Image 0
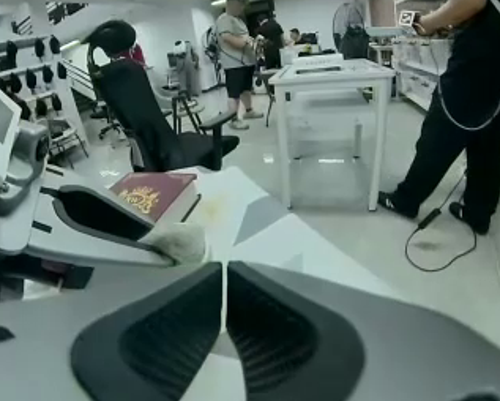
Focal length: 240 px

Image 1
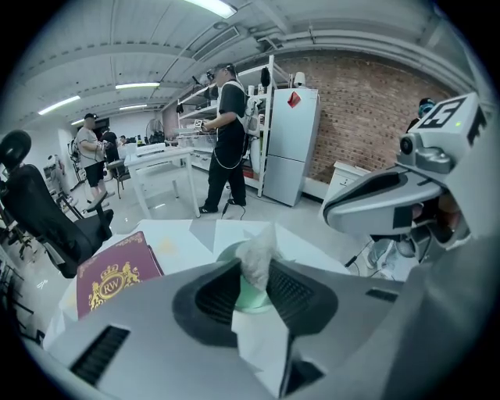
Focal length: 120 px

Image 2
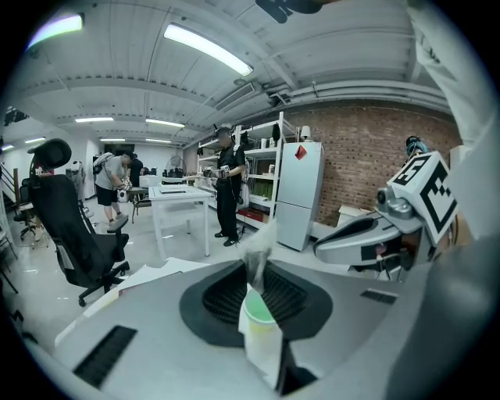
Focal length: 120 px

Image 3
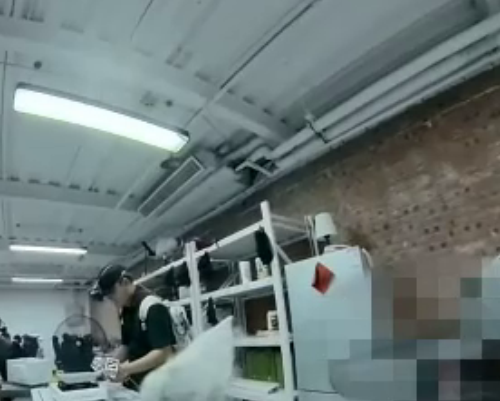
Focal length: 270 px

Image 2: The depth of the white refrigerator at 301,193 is 1.46m.
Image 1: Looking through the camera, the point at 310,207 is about 1.74m away.
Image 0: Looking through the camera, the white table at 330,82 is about 1.00m away.
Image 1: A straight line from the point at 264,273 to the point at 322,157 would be 2.01m long.
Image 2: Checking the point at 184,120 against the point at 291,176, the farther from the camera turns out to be the point at 184,120.
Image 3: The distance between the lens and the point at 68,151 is 2.29m.
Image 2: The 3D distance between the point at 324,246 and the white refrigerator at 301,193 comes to 1.46m.
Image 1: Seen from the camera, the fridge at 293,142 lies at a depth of 1.26m.
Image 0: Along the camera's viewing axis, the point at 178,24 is 3.83m out.
